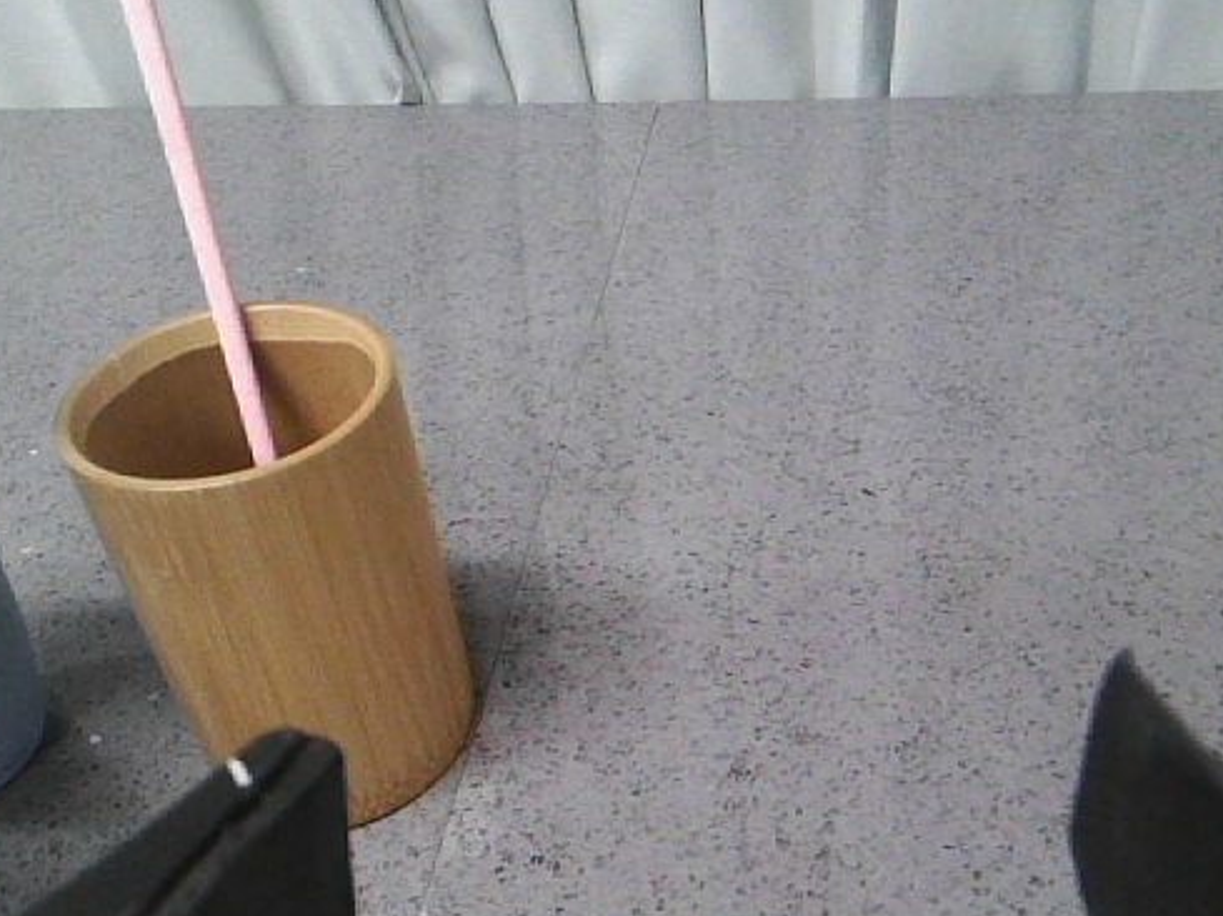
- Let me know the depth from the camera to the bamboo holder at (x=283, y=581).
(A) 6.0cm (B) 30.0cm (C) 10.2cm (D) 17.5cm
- B
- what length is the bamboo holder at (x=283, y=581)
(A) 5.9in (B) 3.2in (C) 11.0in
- A
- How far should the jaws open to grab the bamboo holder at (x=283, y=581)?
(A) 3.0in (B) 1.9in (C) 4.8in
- A
